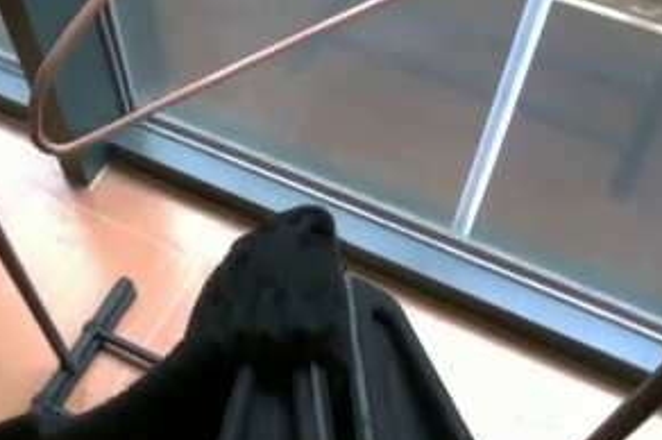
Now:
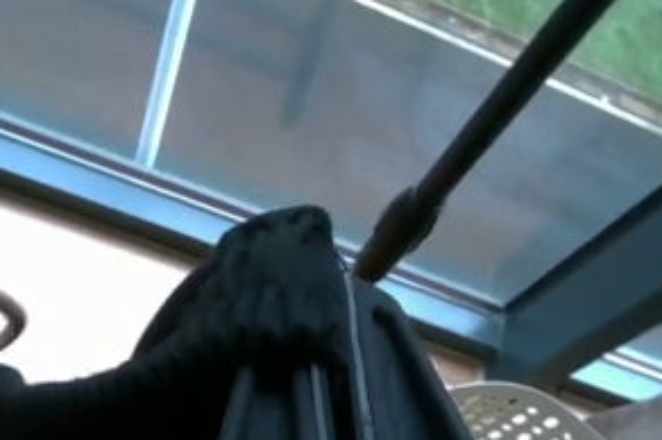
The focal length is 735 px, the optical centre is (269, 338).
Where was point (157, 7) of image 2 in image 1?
[487, 80]
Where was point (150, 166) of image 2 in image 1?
[466, 235]
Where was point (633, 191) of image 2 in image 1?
out of view
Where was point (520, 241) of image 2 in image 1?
out of view
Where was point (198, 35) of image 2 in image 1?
[527, 105]
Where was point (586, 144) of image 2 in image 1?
out of view
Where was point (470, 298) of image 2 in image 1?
out of view
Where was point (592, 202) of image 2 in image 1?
out of view
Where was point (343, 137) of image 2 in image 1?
out of view
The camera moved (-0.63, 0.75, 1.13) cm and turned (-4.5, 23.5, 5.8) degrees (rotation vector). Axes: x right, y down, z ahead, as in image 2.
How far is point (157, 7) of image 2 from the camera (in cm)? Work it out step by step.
In image 1: (487, 80)
Lens distortion: small
Without the rotation = (487, 80) rotated by (4.5, -23.5, -5.8) degrees = (151, 15)
Disparity in y = 15 − 7 = 8 px, too small to triangulate
Depth ≈ 103.4 cm
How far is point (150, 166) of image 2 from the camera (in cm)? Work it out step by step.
In image 1: (466, 235)
Lens distortion: small
Without the rotation = (466, 235) rotated by (4.5, -23.5, -5.8) degrees = (146, 173)
Disparity in y = 173 − 166 = 7 px, too small to triangulate
Depth ≈ 135.2 cm
